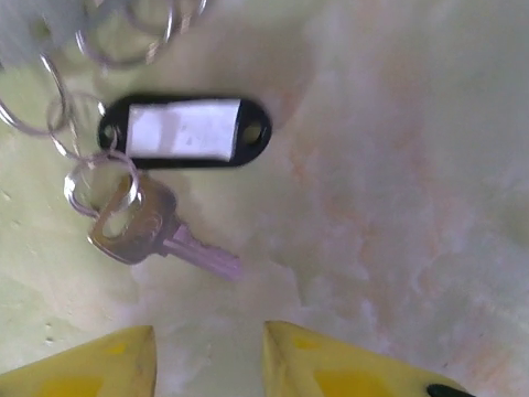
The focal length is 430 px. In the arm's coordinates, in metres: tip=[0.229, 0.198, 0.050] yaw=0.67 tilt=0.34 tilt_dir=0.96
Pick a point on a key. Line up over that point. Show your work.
Key: at (144, 225)
Going straight down, the gripper lands at: (163, 255)
Error right in the image ≈ -0.006 m
Error up in the image ≈ 0.012 m
Image right, in the arm's axes = (cos(yaw), sin(yaw)) = (cos(0.67), sin(0.67)) = (0.784, 0.621)
Image up, in the arm's axes = (-sin(yaw), cos(yaw)) = (-0.621, 0.784)
Move = error right × image right + error up × image up = -0.006 × (0.784, 0.621) + 0.012 × (-0.621, 0.784) = (-0.012, 0.006) m
Target = tip + move = (0.229, 0.198) + (-0.012, 0.006) = (0.217, 0.204) m
Distance to move = √((-0.012)² + 0.006²) = 0.013 m
Lined up before the move (within 0.02 m)? 0.013 < 0.02, so yes
